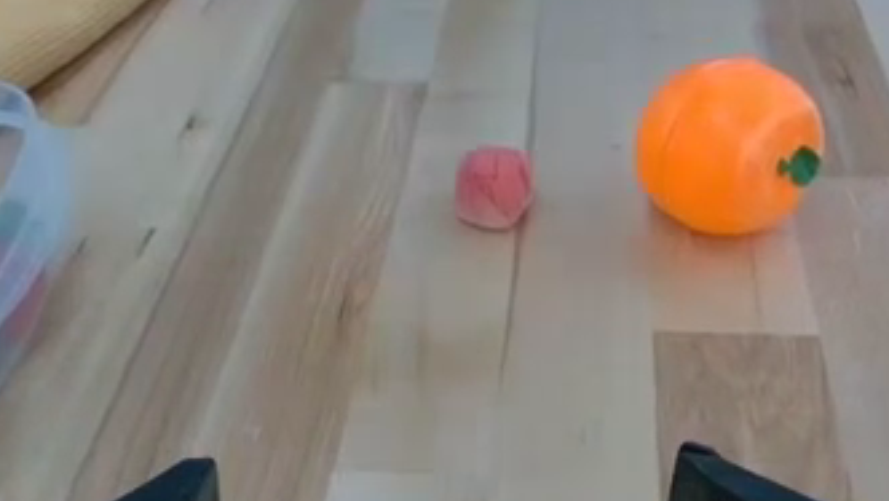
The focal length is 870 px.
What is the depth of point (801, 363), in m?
0.25
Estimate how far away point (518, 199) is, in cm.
30.2
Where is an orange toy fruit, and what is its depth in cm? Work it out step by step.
Position in the image: (732, 127)
Edges: (684, 221), (773, 71)
Apparent size = sqrt((773 - 684)^2 + (221 - 71)^2) = 174 px
Physical size ≈ 5.2 cm
Depth = focal length * physical size / apparent size = 870 * 5.2 / 174 = 26.0 cm
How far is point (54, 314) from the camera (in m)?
0.32
